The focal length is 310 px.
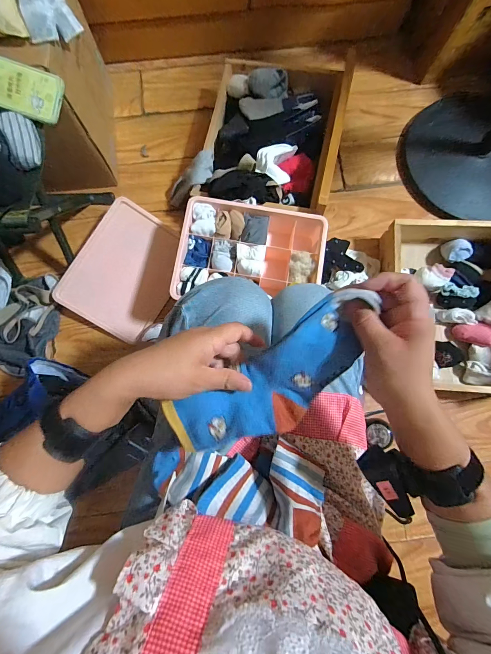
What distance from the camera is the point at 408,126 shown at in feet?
2.95

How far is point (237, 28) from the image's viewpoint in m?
0.85

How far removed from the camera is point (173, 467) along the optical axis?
0.38m

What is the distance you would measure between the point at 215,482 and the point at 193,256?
0.47m

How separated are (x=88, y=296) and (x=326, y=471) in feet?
2.15

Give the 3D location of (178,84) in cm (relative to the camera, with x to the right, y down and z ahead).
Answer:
(-19.3, -69.2, 88.5)

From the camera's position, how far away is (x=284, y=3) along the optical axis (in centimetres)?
81.9

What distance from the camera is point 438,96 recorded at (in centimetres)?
89.0

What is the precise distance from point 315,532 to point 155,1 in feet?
3.75

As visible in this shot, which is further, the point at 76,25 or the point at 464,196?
the point at 464,196

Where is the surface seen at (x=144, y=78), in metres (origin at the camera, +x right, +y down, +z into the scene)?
(-0.290, -0.709, 0.884)

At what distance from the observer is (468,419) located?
766 mm

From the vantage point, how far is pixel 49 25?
50.8 centimetres

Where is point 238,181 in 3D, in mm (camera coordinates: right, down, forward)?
(-17, -322, 687)

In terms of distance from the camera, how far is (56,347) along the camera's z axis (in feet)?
2.49

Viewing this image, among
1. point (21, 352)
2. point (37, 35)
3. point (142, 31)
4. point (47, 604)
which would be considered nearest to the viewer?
point (47, 604)

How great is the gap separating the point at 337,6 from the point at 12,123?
875 mm

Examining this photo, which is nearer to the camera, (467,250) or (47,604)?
(47,604)

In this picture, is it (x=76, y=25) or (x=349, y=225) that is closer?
(x=76, y=25)

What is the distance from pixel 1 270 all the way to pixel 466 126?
4.183ft

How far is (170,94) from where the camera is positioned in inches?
34.96

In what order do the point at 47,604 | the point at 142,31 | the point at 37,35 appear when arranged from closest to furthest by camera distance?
1. the point at 47,604
2. the point at 37,35
3. the point at 142,31

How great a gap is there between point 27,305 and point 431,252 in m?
1.03
